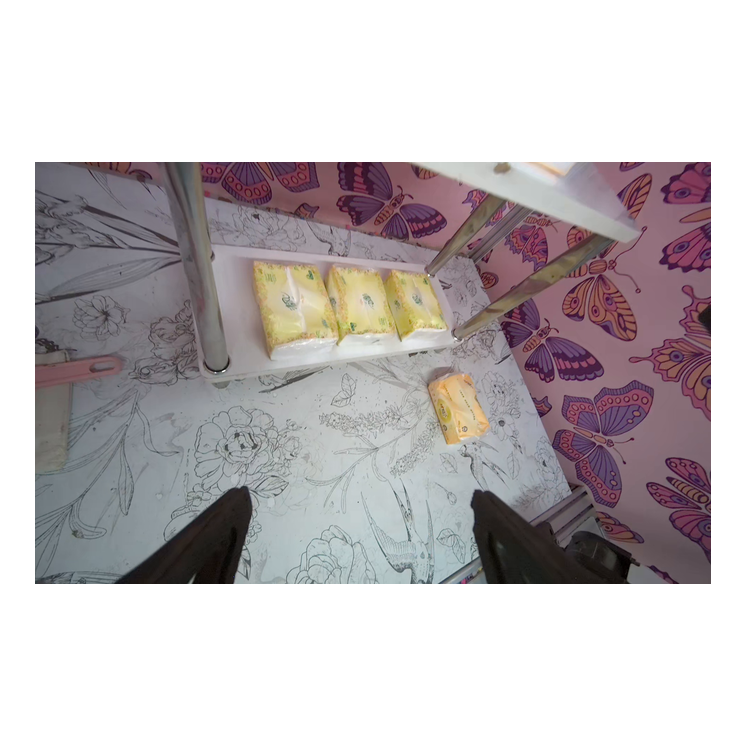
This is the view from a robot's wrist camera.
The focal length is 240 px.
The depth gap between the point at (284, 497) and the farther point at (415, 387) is seventeen centimetres.
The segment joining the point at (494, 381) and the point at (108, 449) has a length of seventy-three centimetres.
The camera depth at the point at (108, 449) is twenty-eight centimetres.
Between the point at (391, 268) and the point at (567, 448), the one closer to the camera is the point at (391, 268).
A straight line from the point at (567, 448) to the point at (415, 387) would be forty-nine centimetres long.
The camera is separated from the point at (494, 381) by sixty-two centimetres.
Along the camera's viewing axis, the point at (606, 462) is fifty-seven centimetres out.
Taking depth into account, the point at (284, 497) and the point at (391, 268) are forty-four centimetres apart.
